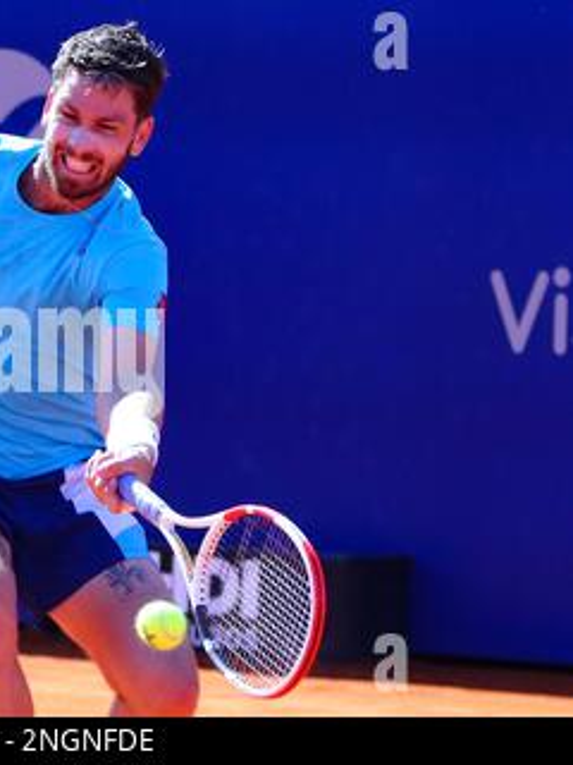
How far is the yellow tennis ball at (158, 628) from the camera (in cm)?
853.9
